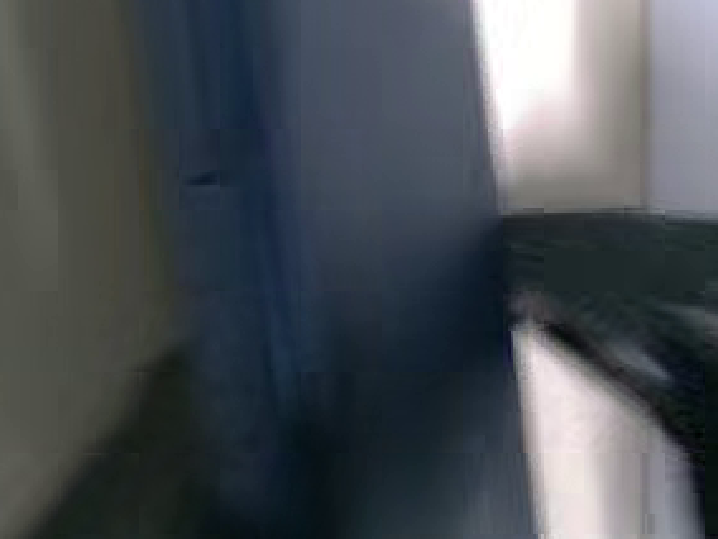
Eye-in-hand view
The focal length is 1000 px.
Which is closer to where the photo was taken from, the spot at pixel [557, 307] or the spot at pixel [97, 299]? -> In the comparison between the spot at pixel [557, 307] and the spot at pixel [97, 299], the closer to the camera is the spot at pixel [97, 299].
Say which is more distant from the camera: the spot at pixel [625, 315] or the spot at pixel [1, 82]. -> For the spot at pixel [625, 315] versus the spot at pixel [1, 82], the deeper object is the spot at pixel [625, 315].
what depth is the spot at pixel [696, 401] at -> As far as I can tell, the spot at pixel [696, 401] is 8.6 cm from the camera.
From this vantage point, how far off is the spot at pixel [49, 99]? -> From the viewpoint of this photo, the spot at pixel [49, 99] is 8.6 cm away.
